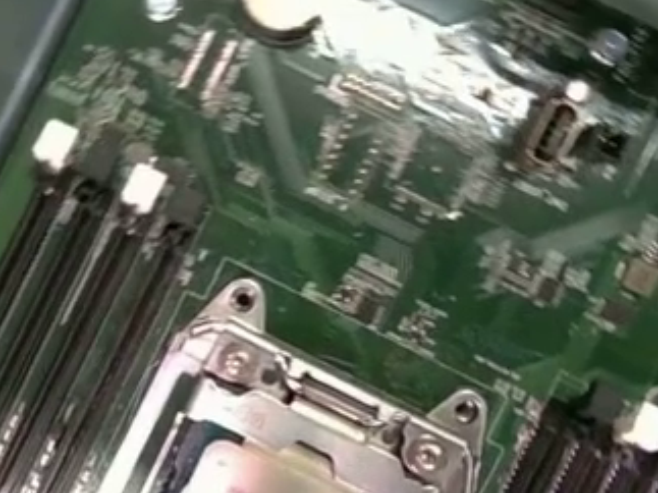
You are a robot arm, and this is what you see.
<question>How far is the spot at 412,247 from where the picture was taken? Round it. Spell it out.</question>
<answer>nineteen centimetres</answer>
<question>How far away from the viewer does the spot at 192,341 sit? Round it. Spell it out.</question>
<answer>eighteen centimetres</answer>
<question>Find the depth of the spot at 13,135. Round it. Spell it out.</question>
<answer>seventeen centimetres</answer>
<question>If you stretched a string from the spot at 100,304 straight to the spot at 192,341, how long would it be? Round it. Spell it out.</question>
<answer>two centimetres</answer>
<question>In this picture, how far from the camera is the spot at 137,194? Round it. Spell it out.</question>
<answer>sixteen centimetres</answer>
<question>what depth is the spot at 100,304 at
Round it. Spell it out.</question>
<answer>eighteen centimetres</answer>
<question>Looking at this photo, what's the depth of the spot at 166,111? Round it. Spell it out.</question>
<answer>eighteen centimetres</answer>
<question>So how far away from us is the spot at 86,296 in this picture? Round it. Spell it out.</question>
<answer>seventeen centimetres</answer>
